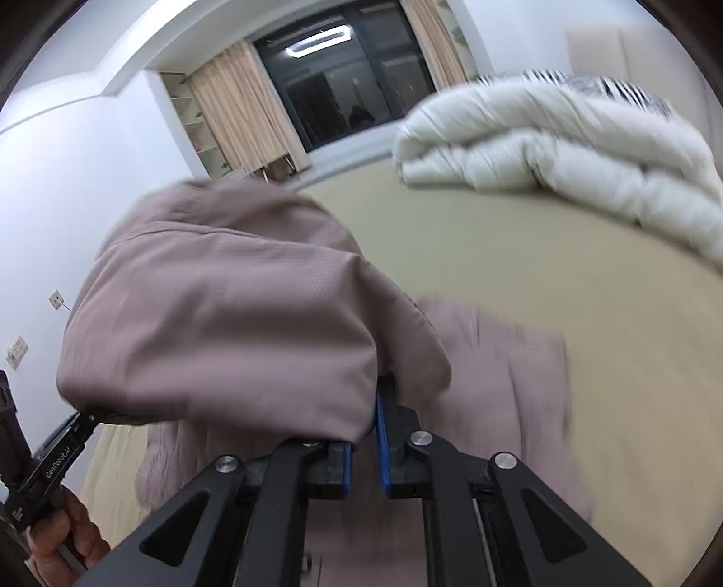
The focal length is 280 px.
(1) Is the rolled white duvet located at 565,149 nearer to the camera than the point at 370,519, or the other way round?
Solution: point at 370,519
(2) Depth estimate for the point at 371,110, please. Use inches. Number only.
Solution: 92.6
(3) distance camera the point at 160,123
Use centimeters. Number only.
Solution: 142.0
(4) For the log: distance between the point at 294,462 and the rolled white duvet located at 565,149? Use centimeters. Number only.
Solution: 63.7
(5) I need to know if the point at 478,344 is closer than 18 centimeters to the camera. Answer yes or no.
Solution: No
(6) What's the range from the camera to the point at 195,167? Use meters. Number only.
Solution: 1.798
